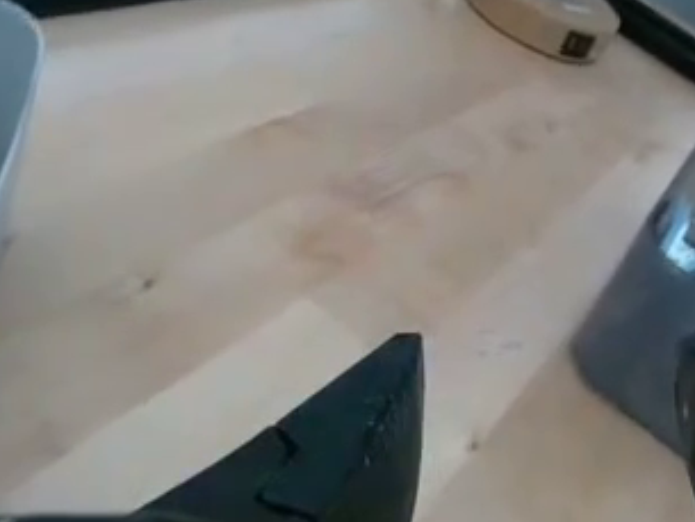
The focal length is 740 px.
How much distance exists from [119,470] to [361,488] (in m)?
0.19

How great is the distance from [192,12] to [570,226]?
25.8 centimetres

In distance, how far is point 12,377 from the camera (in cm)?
25.6

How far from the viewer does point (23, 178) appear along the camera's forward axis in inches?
12.57

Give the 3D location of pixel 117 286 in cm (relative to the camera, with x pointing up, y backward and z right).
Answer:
(-0.9, -29.4, -8.4)

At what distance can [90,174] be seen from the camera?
1.086 ft

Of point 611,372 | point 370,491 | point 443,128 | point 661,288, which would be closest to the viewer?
point 370,491

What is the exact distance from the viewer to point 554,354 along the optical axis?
339 millimetres

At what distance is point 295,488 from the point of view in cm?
6.5

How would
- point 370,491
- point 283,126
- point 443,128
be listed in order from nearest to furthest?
point 370,491, point 283,126, point 443,128

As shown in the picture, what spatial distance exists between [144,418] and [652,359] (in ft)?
0.66

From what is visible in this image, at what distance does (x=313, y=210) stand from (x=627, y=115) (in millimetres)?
326

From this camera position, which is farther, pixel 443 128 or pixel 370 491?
pixel 443 128

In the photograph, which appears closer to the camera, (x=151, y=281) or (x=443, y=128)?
(x=151, y=281)

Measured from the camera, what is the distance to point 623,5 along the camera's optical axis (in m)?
0.72

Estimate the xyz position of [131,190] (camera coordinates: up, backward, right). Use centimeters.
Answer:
(3.0, -33.2, -9.0)

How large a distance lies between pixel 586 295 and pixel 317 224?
147mm

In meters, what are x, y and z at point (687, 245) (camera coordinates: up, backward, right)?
(0.009, -0.409, 0.200)

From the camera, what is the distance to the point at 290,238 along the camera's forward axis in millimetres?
341

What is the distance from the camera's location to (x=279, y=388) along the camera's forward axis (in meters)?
0.28

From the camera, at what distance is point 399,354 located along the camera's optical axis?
0.321ft

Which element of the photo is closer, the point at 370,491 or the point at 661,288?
the point at 370,491

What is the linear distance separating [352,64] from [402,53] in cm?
5.4
